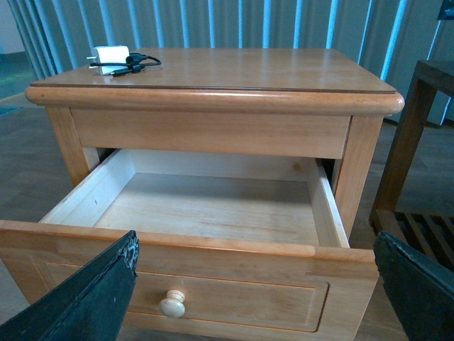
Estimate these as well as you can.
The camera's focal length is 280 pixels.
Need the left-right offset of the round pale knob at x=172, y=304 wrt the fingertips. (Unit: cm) 6.0 cm left.
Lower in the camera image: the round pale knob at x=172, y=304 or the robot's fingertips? The round pale knob at x=172, y=304.
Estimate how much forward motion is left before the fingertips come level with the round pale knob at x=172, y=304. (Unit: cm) About 9.2 cm.
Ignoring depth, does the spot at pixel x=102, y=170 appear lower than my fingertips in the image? No.
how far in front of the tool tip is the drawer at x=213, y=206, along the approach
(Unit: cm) About 30.1 cm.
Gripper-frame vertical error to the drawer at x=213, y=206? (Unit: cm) 21.0 cm down.
